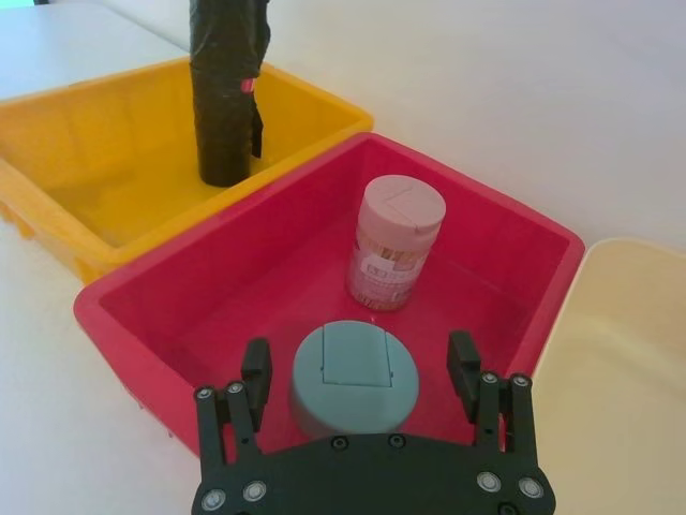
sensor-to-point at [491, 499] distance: 9.3 centimetres
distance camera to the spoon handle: no spoon handle in view
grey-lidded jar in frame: yes
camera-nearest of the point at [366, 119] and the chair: not found
